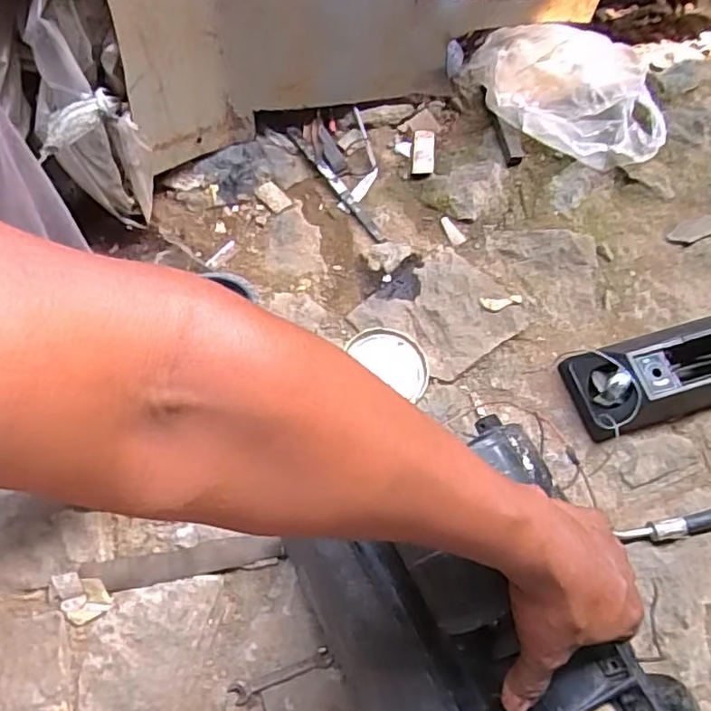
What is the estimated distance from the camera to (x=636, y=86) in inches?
31.95

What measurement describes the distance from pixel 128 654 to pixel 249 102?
0.667 m

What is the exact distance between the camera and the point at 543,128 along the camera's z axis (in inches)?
33.61

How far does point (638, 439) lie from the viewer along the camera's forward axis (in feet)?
2.332

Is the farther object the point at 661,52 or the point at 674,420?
the point at 661,52

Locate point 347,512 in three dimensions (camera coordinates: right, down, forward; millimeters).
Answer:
(-3, 64, 252)

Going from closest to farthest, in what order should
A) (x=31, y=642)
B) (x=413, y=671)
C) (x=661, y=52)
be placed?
(x=413, y=671) → (x=31, y=642) → (x=661, y=52)

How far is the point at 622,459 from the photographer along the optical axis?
701 millimetres

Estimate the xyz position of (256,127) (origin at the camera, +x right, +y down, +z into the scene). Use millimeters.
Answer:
(-135, -312, 839)

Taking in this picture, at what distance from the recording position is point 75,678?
60.1 centimetres

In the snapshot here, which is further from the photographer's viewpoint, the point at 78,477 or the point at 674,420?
the point at 674,420

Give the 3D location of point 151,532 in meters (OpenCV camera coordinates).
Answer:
(-0.217, 0.188, 0.655)

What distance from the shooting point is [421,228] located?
32.32 inches

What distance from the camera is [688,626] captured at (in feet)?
2.073

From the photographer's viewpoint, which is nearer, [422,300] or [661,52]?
[422,300]

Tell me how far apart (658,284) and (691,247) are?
7.5 centimetres

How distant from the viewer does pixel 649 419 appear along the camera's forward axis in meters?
0.712

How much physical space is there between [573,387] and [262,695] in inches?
18.60

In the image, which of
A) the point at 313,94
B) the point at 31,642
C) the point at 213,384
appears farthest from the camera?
the point at 313,94

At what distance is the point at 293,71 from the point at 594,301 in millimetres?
491

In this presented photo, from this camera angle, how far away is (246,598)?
0.645 m

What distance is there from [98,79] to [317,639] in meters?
0.654

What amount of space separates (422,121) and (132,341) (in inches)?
31.51
